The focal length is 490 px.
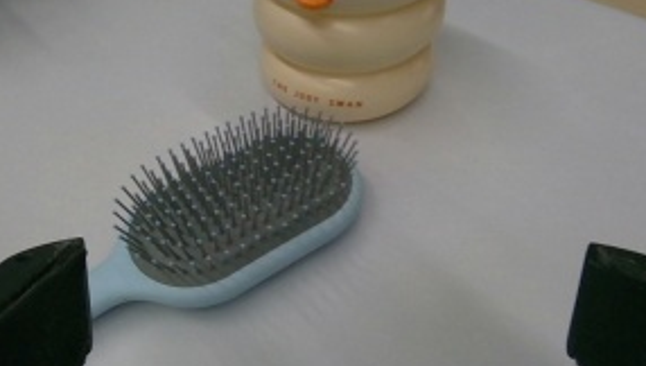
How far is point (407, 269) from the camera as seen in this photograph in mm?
222

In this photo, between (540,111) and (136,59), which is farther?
(136,59)

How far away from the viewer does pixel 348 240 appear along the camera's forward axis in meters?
0.23

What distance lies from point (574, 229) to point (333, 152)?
0.12 meters

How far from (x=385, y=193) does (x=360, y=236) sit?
30 mm

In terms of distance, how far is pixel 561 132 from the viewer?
28.4 centimetres

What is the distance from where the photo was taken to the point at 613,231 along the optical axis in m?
0.24

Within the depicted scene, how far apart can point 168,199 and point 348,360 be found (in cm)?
10.4

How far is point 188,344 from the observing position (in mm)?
196

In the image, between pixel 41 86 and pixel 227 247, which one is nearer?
pixel 227 247

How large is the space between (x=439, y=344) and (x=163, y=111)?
8.08 inches

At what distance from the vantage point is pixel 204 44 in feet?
1.13

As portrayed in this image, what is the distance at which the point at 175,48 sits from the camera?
34.2 cm

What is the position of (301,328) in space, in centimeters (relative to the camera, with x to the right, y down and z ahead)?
(-0.9, 6.1, 20.2)

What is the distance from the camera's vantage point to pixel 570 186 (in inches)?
10.10

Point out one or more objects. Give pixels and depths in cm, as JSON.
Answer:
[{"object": "brush", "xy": [238, 218], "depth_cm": 20.8}]

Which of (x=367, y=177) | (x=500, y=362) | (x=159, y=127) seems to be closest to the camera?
(x=500, y=362)

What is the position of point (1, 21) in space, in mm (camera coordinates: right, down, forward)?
(-252, -127, 371)
